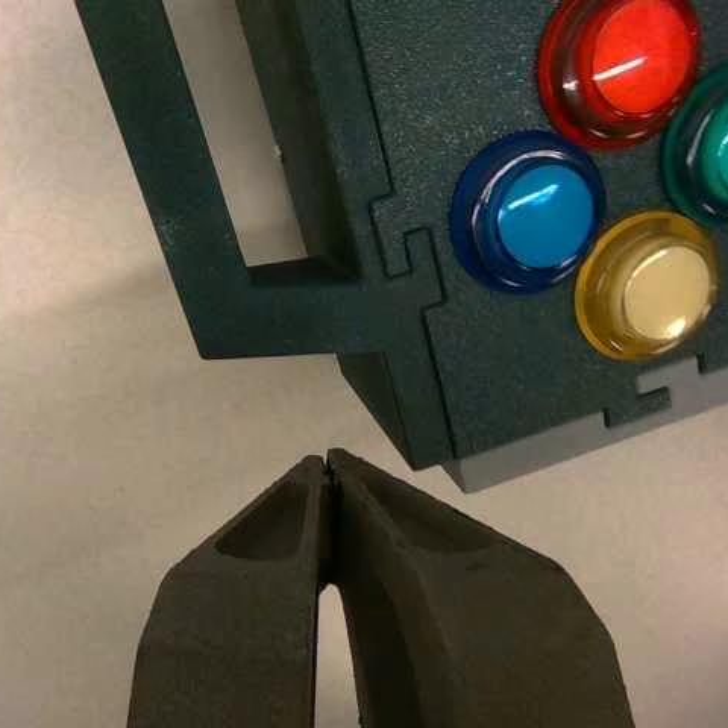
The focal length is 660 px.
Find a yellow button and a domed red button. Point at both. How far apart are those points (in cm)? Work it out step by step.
Yellow button: at (646, 279), depth ~ 14.1 cm
Domed red button: at (621, 44), depth ~ 12.4 cm
Difference across the image ~ 4.5 cm
Depth difference = 14.1 - 12.4 = 1.7 cm
Distance = sqrt(difference across the image**2 + depth difference**2) = sqrt(4.5**2 + 1.7**2) = 4.8 cm
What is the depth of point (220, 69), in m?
0.195
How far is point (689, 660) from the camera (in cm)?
29.8
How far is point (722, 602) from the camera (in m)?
0.290
